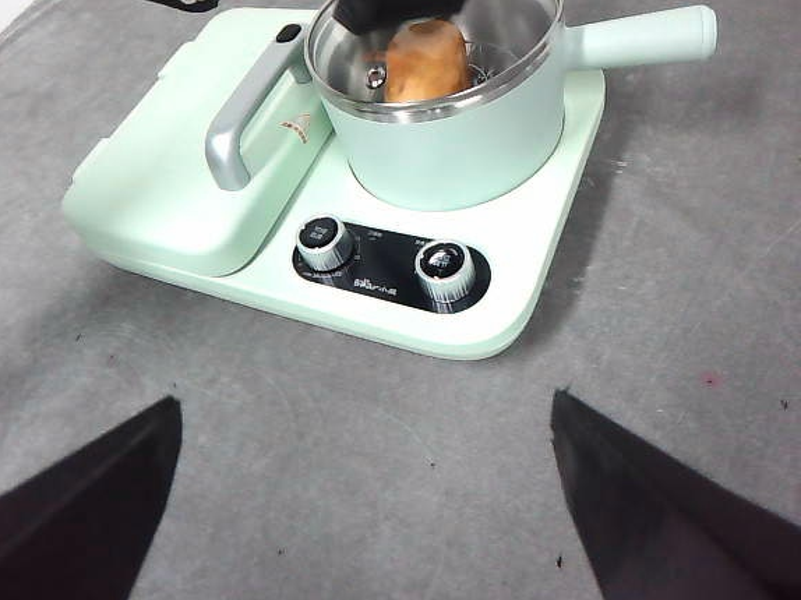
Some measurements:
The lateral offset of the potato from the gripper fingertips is 3.5 centimeters to the right.
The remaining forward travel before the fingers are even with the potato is 29.1 centimeters.
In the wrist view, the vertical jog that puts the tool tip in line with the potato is 5.0 centimeters up.
